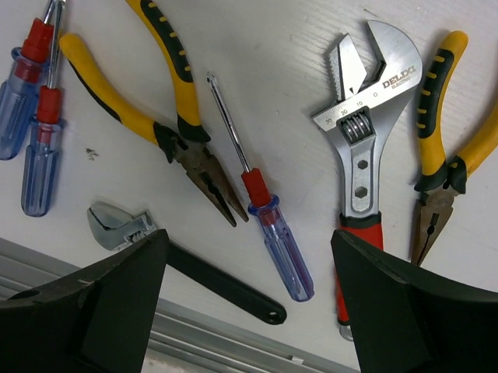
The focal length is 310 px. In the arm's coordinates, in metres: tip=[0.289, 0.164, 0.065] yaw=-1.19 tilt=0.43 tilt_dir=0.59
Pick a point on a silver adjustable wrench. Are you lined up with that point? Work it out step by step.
Silver adjustable wrench: pixel (359, 123)
Going straight down, the gripper lands at: (258, 184)
Offset right in the picture ≈ 0.063 m
Offset up in the picture ≈ 0.041 m
Picture right, in the arm's axes = (cos(yaw), sin(yaw)) = (cos(-1.19), sin(-1.19)) = (0.372, -0.928)
Picture up, in the arm's axes = (-sin(yaw), cos(yaw)) = (0.928, 0.372)
Move = offset right * picture right + offset up * picture up = 0.063 * (0.372, -0.928) + 0.041 * (0.928, 0.372) = (0.061, -0.043) m
New position = tip + move = (0.289, 0.164) + (0.061, -0.043) = (0.350, 0.121) m
Length of the move = sqrt(0.061^2 + (-0.043)^2) = 0.075 m
Lined up (within 0.02 m)? 0.075 >= 0.02, so no
